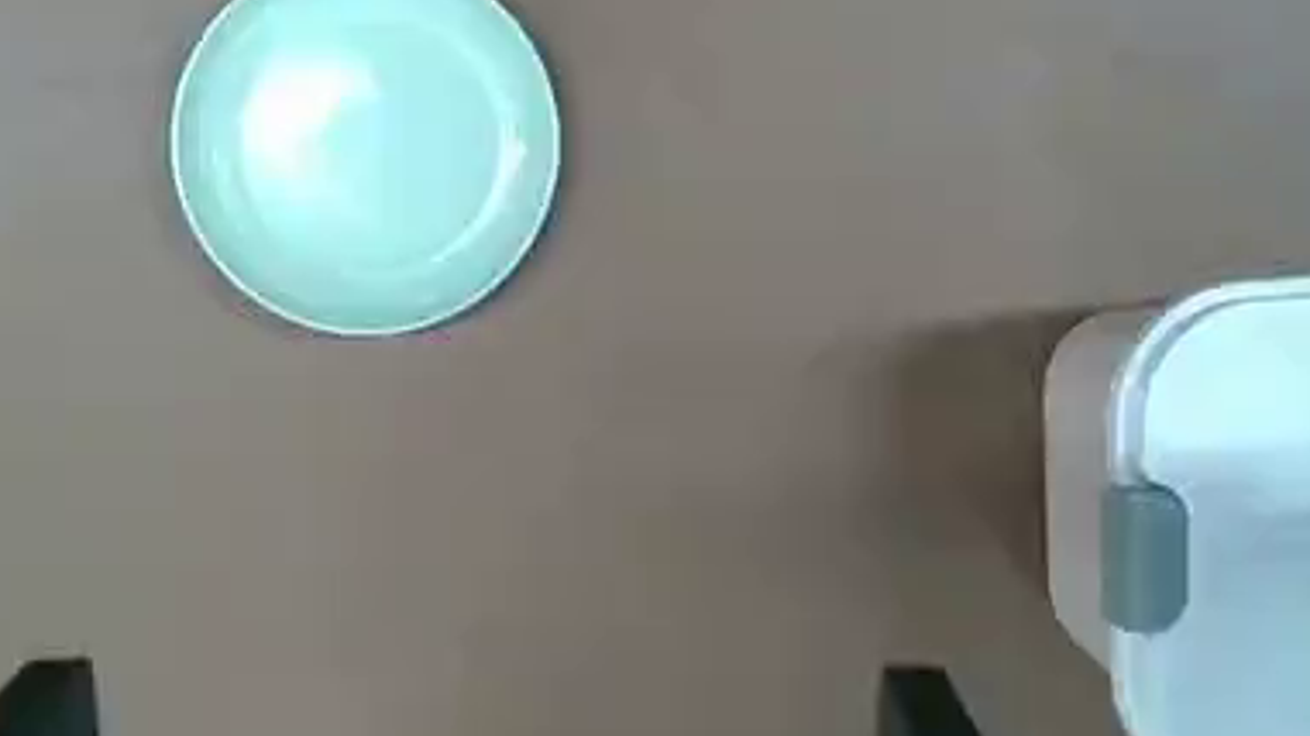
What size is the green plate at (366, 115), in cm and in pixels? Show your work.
Real size ≈ 20.1 cm
Edge pixels: (228, 5), (503, 279)
Size in the image = √((503 − 228)² + (279 − 5)²) = 388 px
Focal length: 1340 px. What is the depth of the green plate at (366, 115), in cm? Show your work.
Depth = focal length × real size / size in the image = 1340 × 20.1 / 388 = 69.4 cm
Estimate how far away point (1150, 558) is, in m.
0.59
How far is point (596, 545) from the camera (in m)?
0.74
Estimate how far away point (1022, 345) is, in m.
0.75
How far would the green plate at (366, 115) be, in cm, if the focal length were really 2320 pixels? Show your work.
Depth = focal length × real size / size in the image = 2320 × 20.1 / 388 = 120.2 cm
